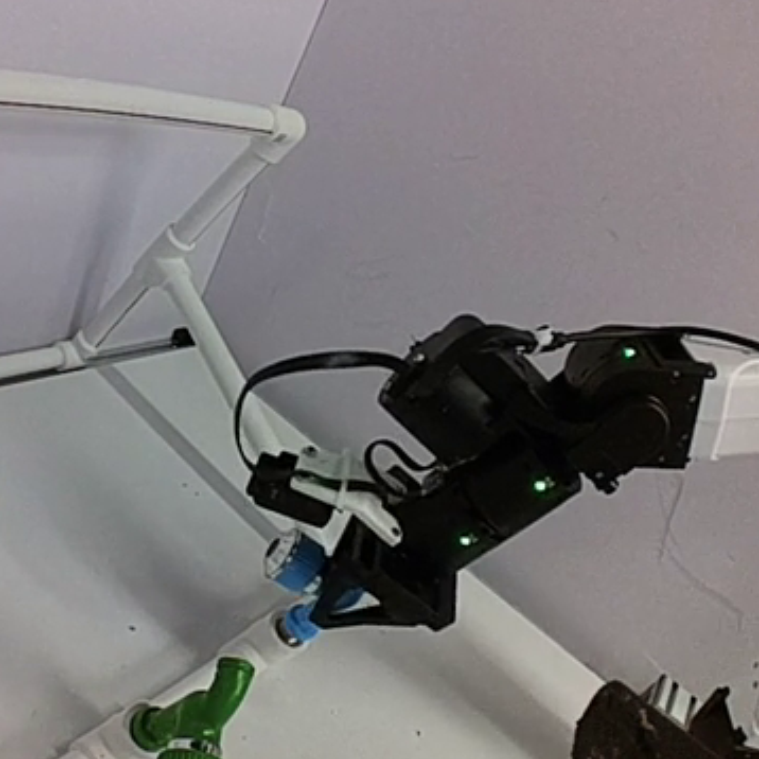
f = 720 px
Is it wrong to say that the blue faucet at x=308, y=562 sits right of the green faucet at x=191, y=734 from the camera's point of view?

no

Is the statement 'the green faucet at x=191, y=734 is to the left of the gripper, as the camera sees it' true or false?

true

